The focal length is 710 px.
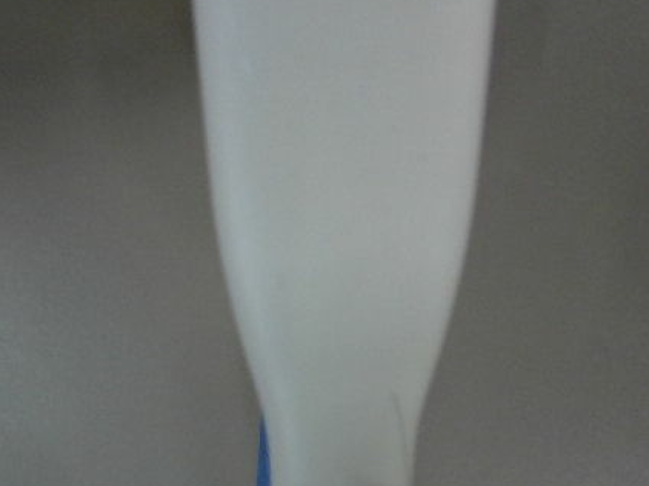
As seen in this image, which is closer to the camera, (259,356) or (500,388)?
(259,356)

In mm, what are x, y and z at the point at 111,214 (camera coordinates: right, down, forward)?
(-76, -10, 249)

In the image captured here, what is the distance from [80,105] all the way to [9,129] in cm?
3.3

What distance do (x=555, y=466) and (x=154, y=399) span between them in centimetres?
14.3

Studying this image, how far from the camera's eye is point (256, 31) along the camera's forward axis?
12.0 cm

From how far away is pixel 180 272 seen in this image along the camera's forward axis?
0.810ft

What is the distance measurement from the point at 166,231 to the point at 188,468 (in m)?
0.10

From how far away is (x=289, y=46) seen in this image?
0.12 meters

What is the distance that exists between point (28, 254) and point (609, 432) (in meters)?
0.21

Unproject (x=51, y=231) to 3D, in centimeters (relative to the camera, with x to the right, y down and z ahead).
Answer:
(-10.2, -0.4, 26.0)

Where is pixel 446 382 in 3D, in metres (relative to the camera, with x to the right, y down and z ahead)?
(0.039, 0.044, 0.227)

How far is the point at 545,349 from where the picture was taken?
215 millimetres

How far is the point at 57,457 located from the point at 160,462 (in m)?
0.05

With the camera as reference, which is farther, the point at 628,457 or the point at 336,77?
the point at 628,457

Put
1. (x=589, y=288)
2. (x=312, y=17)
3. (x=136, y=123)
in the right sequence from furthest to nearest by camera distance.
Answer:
(x=136, y=123), (x=589, y=288), (x=312, y=17)

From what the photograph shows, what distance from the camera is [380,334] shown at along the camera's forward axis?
0.12 metres

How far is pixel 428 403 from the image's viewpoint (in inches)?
9.10

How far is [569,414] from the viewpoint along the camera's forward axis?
21.8cm

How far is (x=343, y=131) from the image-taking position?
0.12 m

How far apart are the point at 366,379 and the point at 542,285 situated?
0.11 m

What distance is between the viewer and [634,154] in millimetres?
193

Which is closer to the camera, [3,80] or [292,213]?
[292,213]

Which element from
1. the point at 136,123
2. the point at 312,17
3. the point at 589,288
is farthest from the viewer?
the point at 136,123
